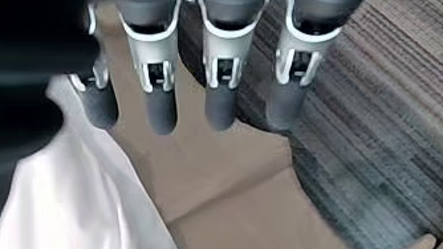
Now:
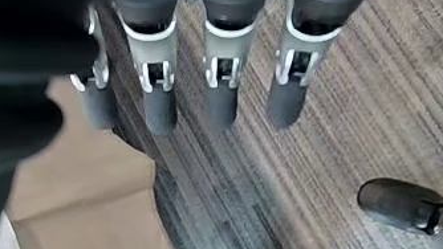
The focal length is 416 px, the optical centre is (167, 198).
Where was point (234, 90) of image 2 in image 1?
on the gripper
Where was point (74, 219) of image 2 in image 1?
[216, 208]
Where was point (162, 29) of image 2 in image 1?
on the gripper
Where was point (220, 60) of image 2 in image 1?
on the gripper
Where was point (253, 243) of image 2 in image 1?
[422, 200]
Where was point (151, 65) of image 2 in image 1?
on the gripper
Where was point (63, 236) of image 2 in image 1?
[208, 227]
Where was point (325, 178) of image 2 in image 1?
out of view
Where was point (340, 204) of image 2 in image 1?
out of view
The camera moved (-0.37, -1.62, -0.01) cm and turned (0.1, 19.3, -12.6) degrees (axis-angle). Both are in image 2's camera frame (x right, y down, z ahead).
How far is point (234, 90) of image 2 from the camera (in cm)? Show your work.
Same point in image 1: it moves with the camera, so can't triangulate
Estimated depth ~ 15.9 cm
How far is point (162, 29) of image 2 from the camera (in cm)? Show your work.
Same point in image 1: it moves with the camera, so can't triangulate
Estimated depth ~ 13.1 cm
